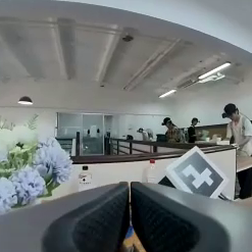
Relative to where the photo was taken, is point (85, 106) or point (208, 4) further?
point (85, 106)

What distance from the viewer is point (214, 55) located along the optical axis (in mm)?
3662

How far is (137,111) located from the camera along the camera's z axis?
552.7 centimetres

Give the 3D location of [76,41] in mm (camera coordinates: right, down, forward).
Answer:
(-1286, -2143, 3455)

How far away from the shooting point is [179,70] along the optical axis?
15.471 feet

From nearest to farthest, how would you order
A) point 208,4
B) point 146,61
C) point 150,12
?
point 150,12, point 208,4, point 146,61

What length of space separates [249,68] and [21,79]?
25.830 feet

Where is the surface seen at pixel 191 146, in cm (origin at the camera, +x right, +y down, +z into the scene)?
(82.1, 26.8, 186.5)

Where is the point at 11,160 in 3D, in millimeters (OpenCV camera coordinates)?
(-136, 45, 160)

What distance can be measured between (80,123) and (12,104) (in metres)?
2.609

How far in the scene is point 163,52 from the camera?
3711 mm

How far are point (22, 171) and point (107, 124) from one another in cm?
559.9

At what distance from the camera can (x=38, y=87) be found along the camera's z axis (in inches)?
196.82

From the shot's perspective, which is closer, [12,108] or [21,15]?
[21,15]

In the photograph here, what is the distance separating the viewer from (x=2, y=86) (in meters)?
4.618

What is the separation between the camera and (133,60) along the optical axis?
443.0 cm

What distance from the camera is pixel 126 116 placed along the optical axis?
5.444 metres

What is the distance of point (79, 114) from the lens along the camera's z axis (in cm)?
545.9

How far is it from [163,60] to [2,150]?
4563 mm

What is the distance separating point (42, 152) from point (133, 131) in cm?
527.5

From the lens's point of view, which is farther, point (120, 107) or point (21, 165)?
point (120, 107)

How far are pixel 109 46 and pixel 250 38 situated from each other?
315.7cm

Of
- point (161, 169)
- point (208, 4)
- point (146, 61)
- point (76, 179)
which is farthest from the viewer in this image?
point (146, 61)
